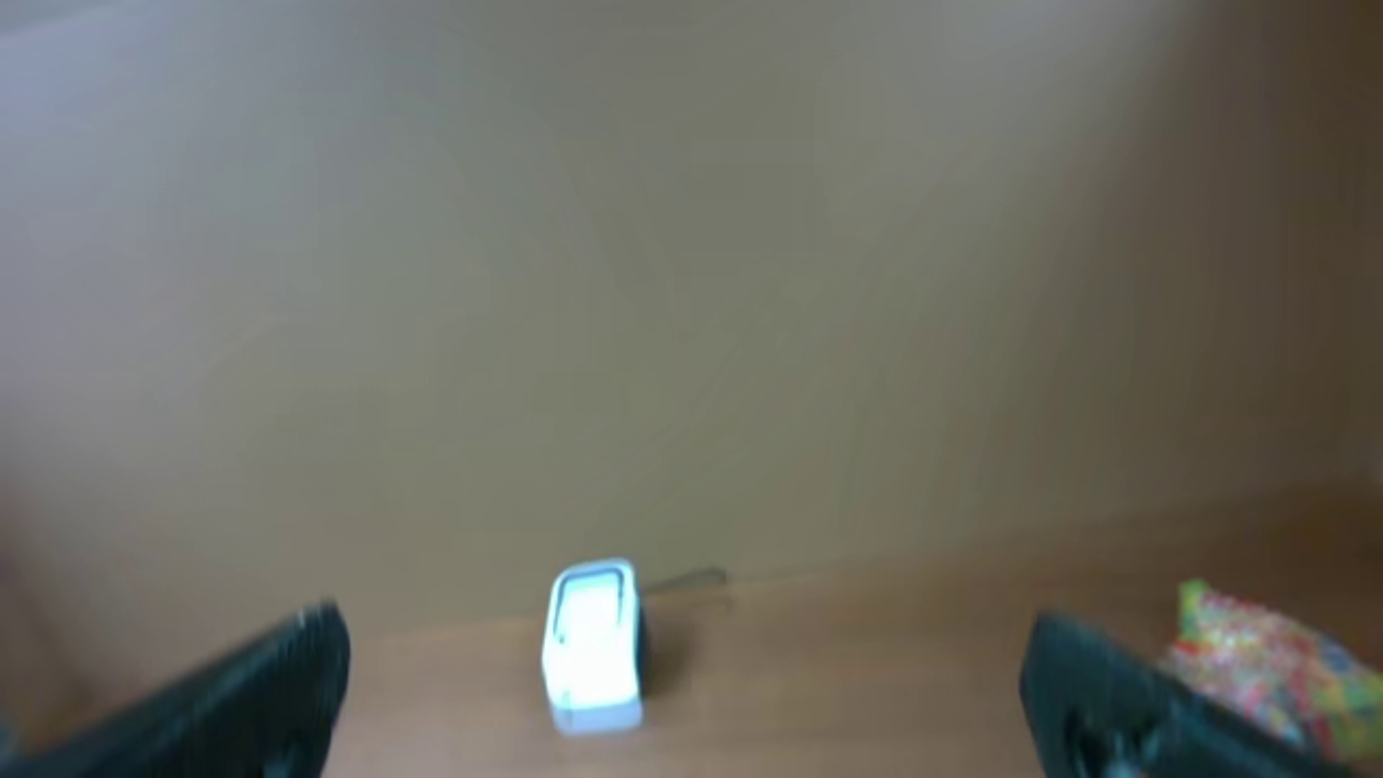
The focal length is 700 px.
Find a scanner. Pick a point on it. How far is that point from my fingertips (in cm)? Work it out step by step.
Where the fingertips would meet: pixel (683, 644), depth ≈ 9.5 cm
Scanner: pixel (595, 645), depth ≈ 67.3 cm
Ahead = object depth − fingertip depth = 67.3 − 9.5 = 57.8 cm
Right of the fingertips ≈ -8.6 cm
Down from the fingertips ≈ 21.4 cm
Total distance = √(ahead² + right² + down²) = √(57.8² + (-8.6)² + 21.4²) = 62.2 cm
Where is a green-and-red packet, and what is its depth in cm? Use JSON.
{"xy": [1276, 645], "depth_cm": 51.5}
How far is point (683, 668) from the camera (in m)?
0.719
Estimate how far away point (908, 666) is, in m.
0.647
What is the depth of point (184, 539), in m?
0.844
